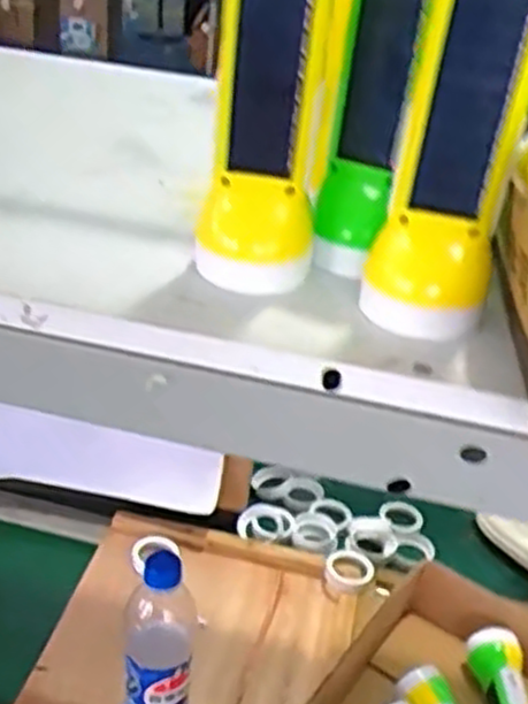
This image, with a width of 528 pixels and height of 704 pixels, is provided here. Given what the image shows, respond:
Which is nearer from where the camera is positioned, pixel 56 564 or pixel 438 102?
pixel 438 102

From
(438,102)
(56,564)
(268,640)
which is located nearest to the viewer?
(438,102)

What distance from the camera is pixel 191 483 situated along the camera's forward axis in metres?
0.974

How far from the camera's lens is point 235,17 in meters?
0.341

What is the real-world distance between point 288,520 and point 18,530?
0.332 meters

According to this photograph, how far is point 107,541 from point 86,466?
101 mm

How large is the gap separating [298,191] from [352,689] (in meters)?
0.608

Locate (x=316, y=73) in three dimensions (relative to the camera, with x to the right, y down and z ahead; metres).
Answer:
(0.020, -0.110, 0.352)

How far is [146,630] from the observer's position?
0.681 m

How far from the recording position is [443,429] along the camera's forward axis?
343 millimetres

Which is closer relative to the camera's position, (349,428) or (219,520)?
(349,428)

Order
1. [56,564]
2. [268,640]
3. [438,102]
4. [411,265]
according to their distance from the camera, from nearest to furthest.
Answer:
[438,102], [411,265], [268,640], [56,564]

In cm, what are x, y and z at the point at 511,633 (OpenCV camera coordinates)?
(25.3, 28.9, 85.9)

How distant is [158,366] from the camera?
0.358 m

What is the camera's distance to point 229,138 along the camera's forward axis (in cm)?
36.4

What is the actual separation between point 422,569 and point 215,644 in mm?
236

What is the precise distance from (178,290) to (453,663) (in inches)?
25.06

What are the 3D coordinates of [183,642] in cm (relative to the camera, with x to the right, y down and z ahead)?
(-6.7, 24.3, 68.6)

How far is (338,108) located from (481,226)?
0.088 meters

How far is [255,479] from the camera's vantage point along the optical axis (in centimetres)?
111.1

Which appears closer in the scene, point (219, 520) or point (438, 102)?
point (438, 102)

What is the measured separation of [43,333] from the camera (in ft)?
1.191

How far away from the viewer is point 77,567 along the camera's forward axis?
0.991m
